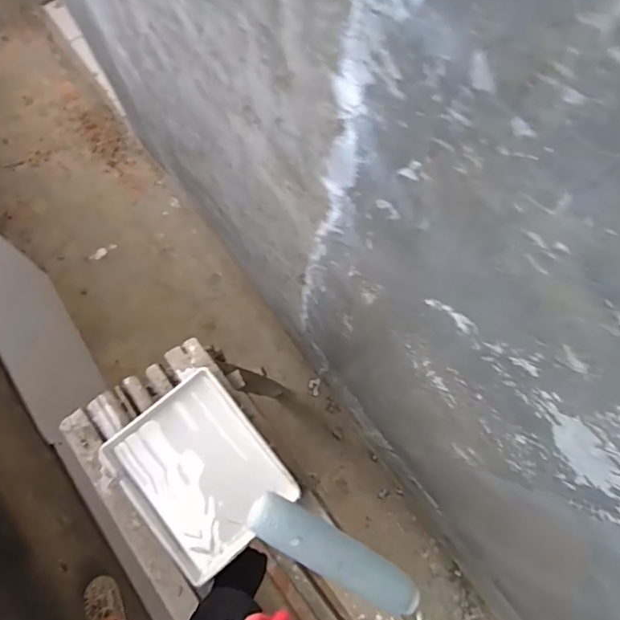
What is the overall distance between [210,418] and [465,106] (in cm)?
92.9

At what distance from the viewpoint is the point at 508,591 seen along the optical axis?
1.404 metres

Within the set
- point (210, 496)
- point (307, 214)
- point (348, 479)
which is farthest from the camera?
point (348, 479)

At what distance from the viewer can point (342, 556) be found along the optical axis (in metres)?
0.612

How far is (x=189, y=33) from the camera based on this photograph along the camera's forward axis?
2.379 ft

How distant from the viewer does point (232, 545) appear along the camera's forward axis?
3.401 ft

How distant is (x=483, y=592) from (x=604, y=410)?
1.997 metres

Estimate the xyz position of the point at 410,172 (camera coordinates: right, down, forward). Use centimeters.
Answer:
(8.5, -11.6, 42.2)

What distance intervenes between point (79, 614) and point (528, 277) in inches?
64.12

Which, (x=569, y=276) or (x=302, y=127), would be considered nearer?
(x=569, y=276)

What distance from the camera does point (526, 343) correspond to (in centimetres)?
44.4

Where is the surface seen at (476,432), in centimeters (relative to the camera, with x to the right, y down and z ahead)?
(24.5, 18.1, 73.9)

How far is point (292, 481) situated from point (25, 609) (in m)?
0.881

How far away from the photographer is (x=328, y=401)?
224.0cm

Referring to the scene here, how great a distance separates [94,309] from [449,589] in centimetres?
198.9

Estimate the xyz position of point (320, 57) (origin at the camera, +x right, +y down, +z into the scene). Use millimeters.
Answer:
(9, -221, 436)

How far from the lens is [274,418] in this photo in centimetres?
226.2

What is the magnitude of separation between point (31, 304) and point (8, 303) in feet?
0.261

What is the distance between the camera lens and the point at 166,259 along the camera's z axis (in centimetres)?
235.5

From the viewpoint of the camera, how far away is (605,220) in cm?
27.5

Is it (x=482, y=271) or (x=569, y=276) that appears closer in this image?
(x=569, y=276)

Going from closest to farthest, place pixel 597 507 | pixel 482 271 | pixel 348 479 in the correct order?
pixel 482 271 < pixel 597 507 < pixel 348 479

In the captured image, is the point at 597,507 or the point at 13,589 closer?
the point at 597,507
